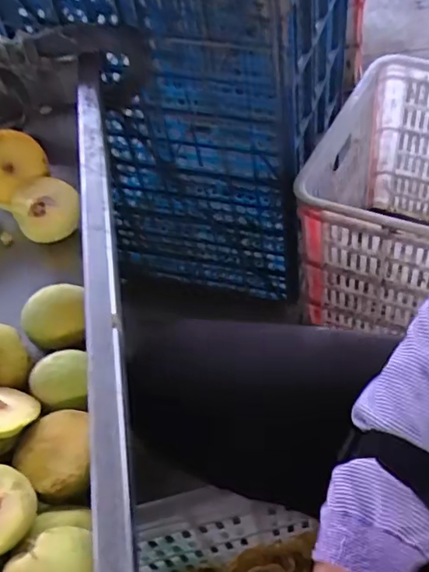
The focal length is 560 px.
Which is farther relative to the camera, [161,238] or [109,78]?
[161,238]

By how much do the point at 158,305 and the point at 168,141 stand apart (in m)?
0.303

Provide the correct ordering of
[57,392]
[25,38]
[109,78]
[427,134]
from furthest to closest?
[427,134] > [109,78] > [25,38] > [57,392]

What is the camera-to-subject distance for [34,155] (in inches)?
21.50

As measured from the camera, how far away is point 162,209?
843mm

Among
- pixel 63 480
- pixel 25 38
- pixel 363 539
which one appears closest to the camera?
pixel 363 539

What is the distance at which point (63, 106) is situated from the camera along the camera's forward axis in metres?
0.655

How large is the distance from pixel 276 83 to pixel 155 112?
156mm

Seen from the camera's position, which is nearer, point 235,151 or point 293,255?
point 235,151

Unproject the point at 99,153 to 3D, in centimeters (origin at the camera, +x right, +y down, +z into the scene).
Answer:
(-9.6, -10.9, 52.9)

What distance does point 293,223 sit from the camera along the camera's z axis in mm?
796

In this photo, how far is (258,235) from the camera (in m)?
0.825

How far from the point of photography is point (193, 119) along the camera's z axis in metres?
0.714

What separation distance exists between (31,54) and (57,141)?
3.51 inches

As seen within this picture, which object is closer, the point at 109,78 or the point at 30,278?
the point at 30,278

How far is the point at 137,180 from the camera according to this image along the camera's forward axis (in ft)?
2.680

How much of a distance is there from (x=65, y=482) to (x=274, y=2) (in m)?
0.485

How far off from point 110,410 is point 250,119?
0.441 metres

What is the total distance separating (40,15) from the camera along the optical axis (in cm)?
68.2

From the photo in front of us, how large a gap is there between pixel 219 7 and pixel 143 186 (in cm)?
27.9

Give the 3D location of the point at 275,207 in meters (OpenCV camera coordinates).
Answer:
(0.087, -0.100, 0.776)

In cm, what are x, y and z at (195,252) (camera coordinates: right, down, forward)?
(-2.4, -4.4, 88.8)

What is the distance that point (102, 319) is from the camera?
403mm
